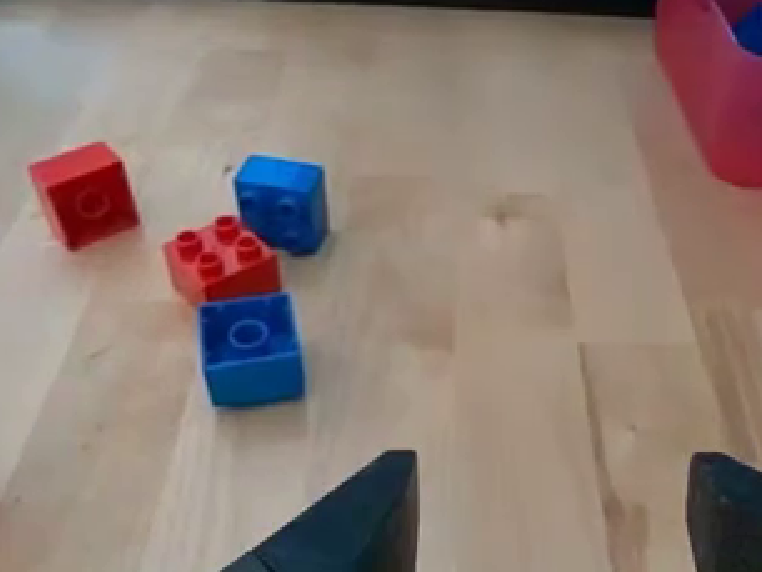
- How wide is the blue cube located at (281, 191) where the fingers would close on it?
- 0.03m
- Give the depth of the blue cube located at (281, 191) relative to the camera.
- 0.32m
